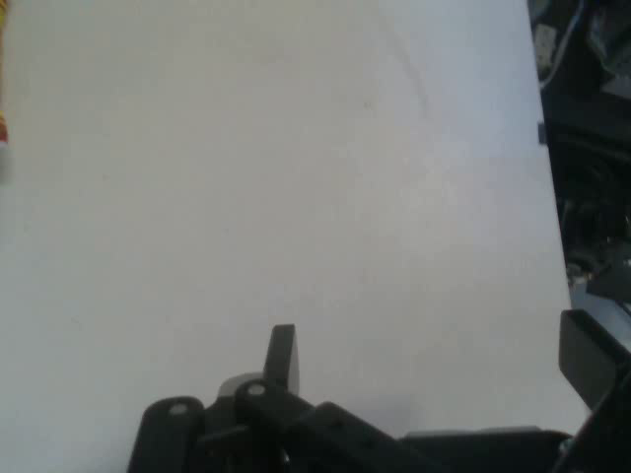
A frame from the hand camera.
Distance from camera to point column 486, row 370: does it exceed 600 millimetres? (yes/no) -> no
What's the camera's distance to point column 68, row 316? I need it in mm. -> about 299 millimetres
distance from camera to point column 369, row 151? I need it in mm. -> about 328 millimetres
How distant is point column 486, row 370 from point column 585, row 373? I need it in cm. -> about 16.5 centimetres
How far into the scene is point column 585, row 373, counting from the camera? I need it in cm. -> about 15.5 centimetres
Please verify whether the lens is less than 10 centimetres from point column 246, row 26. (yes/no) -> no
